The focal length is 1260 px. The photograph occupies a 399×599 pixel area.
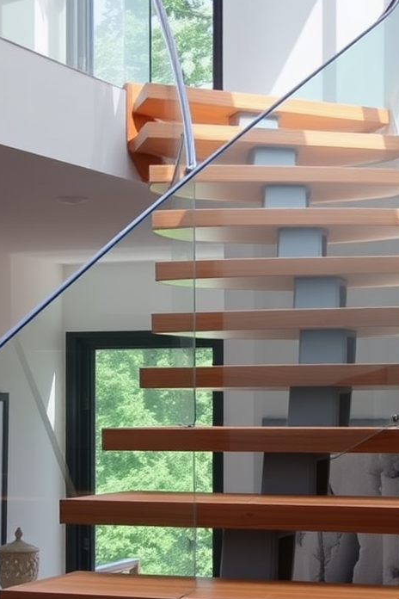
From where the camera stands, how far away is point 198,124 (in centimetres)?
568

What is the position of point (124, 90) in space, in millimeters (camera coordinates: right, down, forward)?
(-327, -901, 5565)

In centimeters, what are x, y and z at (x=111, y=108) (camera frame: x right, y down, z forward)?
(-37, -80, 540)

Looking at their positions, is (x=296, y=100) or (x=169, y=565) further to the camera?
(x=296, y=100)

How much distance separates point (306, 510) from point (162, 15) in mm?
2710

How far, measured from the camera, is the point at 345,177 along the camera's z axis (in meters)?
4.12

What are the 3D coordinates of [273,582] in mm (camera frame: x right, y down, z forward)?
(207, 782, 3435)

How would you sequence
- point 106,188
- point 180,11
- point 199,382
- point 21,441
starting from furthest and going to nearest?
point 180,11
point 106,188
point 199,382
point 21,441

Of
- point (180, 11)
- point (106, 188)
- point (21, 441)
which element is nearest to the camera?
point (21, 441)

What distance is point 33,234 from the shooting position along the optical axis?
273 inches

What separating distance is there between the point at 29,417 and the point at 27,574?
0.39 meters

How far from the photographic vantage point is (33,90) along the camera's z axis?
4.85 metres

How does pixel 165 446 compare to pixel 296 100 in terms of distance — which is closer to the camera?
pixel 165 446

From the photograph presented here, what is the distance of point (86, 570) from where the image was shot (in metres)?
3.22

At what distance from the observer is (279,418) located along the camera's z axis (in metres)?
3.79

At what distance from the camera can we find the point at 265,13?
21.2 ft

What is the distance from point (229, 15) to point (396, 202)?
2.81 meters

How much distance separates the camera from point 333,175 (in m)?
4.13

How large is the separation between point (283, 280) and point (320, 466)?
23.3 inches

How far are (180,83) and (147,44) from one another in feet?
2.46

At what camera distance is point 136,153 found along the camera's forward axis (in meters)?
5.43

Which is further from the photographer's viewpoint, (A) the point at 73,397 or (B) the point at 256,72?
(B) the point at 256,72

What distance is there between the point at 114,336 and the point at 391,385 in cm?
102
